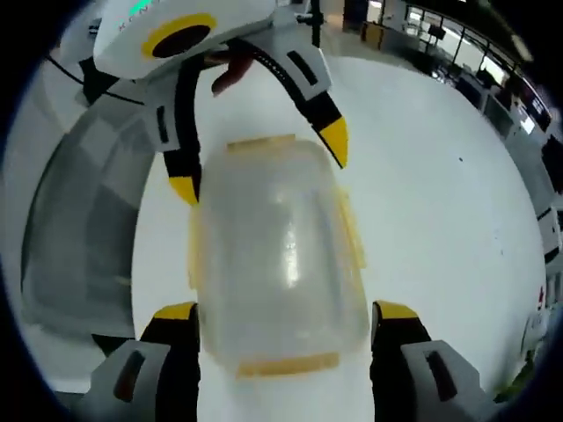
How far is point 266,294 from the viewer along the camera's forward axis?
0.155 metres

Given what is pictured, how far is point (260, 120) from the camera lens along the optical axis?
277 millimetres

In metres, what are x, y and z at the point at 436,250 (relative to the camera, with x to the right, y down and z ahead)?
(0.198, 0.044, 0.178)

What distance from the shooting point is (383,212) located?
203 mm

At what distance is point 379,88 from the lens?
336 millimetres

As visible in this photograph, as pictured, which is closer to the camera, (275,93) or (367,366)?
(367,366)

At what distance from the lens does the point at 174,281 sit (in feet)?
0.584

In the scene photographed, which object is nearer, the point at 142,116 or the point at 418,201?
the point at 142,116

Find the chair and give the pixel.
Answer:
(79, 220)

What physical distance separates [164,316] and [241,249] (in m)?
0.102

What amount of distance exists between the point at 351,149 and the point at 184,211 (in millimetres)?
245

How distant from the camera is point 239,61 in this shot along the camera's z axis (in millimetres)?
101

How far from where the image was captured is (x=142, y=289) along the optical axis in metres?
0.173

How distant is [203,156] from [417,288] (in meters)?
0.337

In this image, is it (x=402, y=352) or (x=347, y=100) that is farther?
(x=347, y=100)

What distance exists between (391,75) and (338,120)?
1.868 feet

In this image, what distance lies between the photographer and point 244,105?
0.301 metres

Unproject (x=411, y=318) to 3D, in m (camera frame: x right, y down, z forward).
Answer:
(0.066, 0.053, 0.069)
